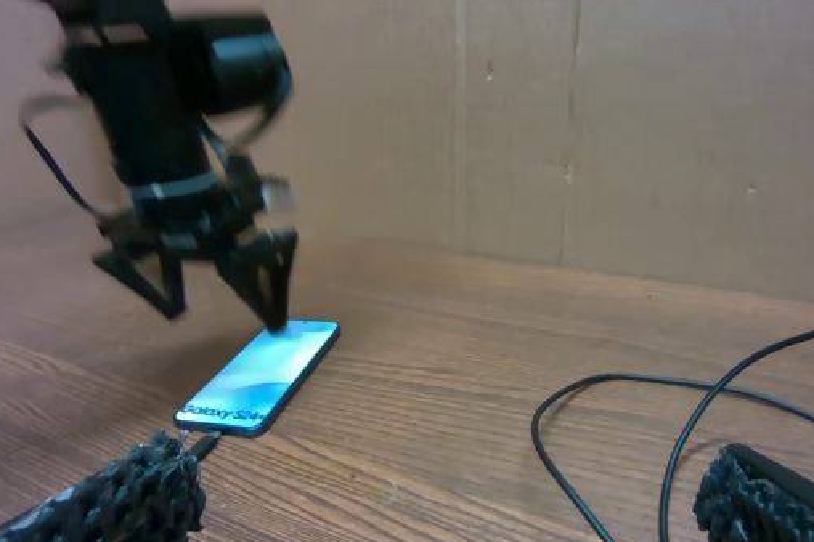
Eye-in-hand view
How far ahead of the fingertips is the phone at column 236, row 406, measured along the gripper's pointing direction, in millimetres?
249
For the phone at column 236, row 406, what's the left/right correction for the gripper, in millimetres?
left: 175
